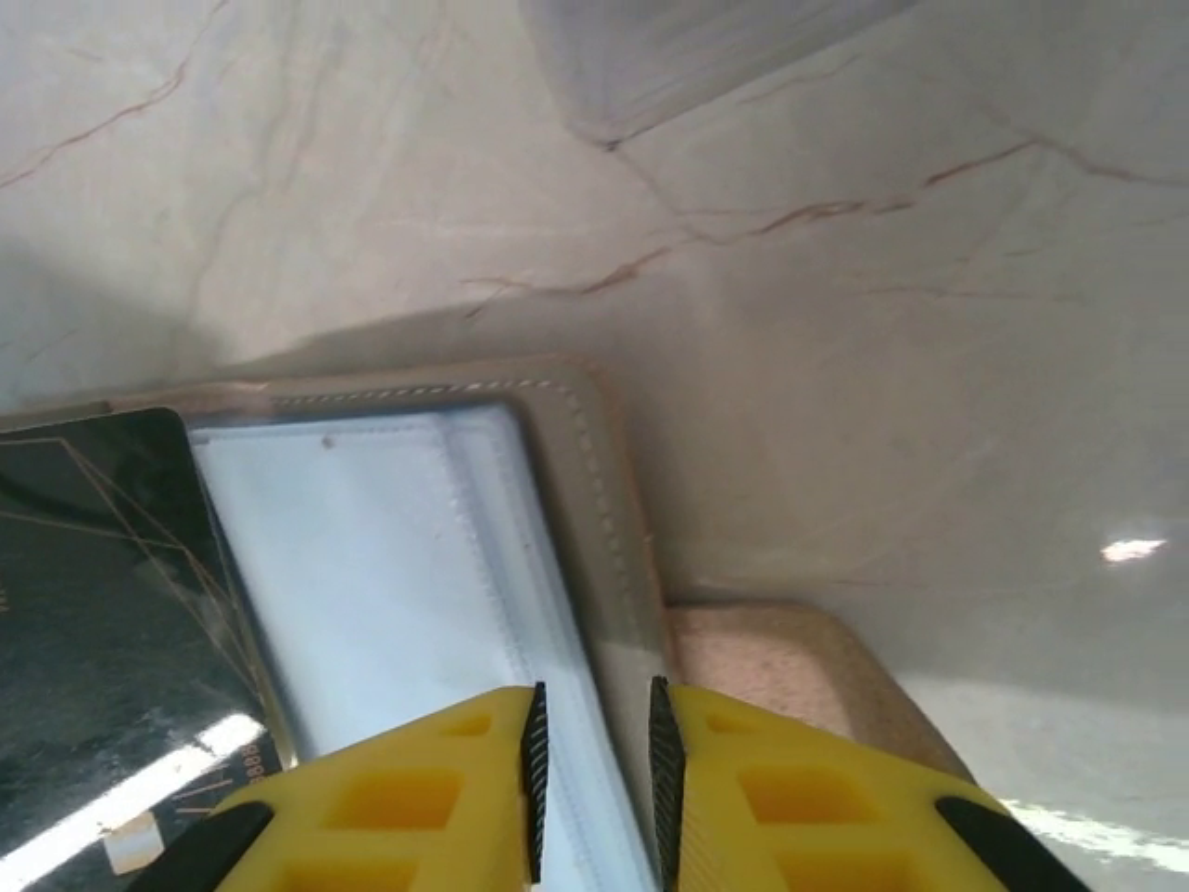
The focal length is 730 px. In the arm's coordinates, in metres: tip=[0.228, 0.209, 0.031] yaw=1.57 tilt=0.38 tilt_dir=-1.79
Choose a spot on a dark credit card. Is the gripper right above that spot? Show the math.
Dark credit card: at (93, 614)
Where the gripper would land: (621, 678)
Gap right in the image ≈ -0.084 m
Gap up in the image ≈ 0.001 m
Image right, in the arm's axes = (cos(yaw), sin(yaw)) = (cos(1.57), sin(1.57)) = (0.001, 1.000)
Image up, in the arm's axes = (-sin(yaw), cos(yaw)) = (-1.000, 0.001)
Move = gap right × image right + gap up × image up = -0.084 × (0.001, 1.000) + 0.001 × (-1.000, 0.001) = (-0.001, -0.084) m
Target = tip + move = (0.228, 0.209) + (-0.001, -0.084) = (0.227, 0.125) m
Length of the move = √((-0.001)² + (-0.084)²) = 0.084 m
Lined up (within 0.02 m)? 0.084 ≥ 0.02, so no
